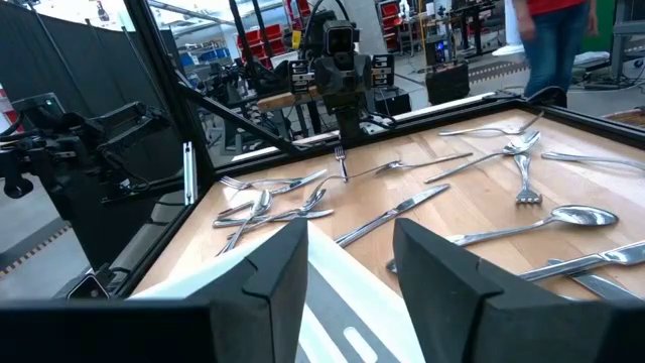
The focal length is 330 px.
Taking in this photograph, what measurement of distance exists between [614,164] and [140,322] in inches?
21.59

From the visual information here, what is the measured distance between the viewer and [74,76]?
7.856 feet

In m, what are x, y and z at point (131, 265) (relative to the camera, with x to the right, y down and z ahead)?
(-0.275, 0.123, 0.475)

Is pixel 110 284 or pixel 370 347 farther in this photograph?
pixel 110 284

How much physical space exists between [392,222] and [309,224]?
0.12m

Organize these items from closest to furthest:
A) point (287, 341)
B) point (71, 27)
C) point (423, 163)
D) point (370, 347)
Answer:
point (287, 341)
point (370, 347)
point (423, 163)
point (71, 27)

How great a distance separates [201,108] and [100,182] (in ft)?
1.01

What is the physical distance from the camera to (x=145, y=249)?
512 millimetres

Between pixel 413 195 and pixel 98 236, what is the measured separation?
2.40 meters

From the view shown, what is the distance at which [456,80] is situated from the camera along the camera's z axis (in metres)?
4.17

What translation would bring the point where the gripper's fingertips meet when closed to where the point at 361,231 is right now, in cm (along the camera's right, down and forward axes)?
(4.1, 4.5, 30.7)

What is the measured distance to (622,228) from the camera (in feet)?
1.03

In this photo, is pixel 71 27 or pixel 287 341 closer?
pixel 287 341

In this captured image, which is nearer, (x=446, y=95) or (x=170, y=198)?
(x=170, y=198)

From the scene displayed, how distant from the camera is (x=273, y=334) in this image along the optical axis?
6.0cm

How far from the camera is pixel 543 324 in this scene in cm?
4.5

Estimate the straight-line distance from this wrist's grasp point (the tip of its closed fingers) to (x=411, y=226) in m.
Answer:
0.02

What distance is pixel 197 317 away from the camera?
3.4 cm

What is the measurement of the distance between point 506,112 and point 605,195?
14.74 inches

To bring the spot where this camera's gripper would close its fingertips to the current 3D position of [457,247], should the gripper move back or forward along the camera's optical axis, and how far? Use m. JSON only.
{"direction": "back", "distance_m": 0.027}

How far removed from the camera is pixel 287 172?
2.253ft

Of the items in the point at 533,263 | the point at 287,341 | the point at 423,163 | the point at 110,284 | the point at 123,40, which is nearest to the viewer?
the point at 287,341

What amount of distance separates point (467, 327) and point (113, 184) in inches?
36.55

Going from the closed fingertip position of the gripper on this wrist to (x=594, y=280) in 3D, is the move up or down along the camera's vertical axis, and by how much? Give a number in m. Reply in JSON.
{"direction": "down", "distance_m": 0.064}

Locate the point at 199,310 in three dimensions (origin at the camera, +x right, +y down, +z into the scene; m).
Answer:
(-0.013, 0.014, 0.035)

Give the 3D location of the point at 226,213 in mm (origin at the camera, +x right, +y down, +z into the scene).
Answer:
(-162, 55, 564)

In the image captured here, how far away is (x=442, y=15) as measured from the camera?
468.2 cm
